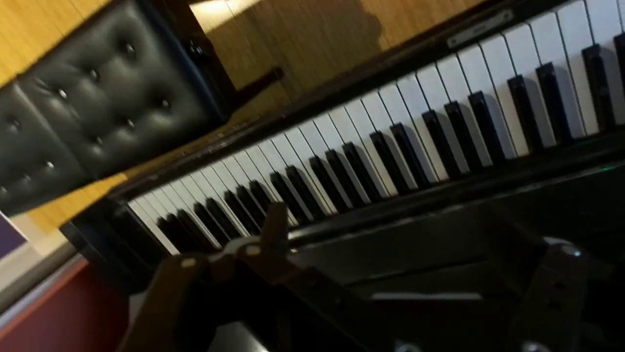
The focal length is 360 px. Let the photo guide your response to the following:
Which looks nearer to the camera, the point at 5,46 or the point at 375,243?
the point at 375,243

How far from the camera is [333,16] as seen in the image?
3.833 ft

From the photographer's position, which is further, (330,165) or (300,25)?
(300,25)

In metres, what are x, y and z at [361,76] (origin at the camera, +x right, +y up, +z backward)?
(0.059, 0.128, -0.452)

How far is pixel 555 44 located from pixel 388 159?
0.700 ft

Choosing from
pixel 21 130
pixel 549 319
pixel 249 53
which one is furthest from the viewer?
pixel 249 53

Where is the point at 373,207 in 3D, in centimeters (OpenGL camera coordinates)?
(8.2, -4.1, -50.3)

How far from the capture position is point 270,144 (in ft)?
1.686

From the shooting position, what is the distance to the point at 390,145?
0.463m

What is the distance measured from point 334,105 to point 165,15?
0.560 m

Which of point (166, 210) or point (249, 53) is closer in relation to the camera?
point (166, 210)

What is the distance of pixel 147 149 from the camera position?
962 mm

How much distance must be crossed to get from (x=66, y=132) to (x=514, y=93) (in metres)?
1.099

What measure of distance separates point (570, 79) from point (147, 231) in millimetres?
693

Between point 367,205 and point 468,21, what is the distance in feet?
0.853

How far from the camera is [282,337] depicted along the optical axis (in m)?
0.099

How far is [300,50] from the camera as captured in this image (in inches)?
49.10

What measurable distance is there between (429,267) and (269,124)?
0.285 metres

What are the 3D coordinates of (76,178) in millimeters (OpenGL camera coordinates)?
(-720, -2, -1085)

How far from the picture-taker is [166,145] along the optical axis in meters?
0.943

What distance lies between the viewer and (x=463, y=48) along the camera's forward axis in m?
0.394

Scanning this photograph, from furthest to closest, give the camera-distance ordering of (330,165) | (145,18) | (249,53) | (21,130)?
(249,53)
(21,130)
(145,18)
(330,165)

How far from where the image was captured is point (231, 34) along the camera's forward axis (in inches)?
50.52
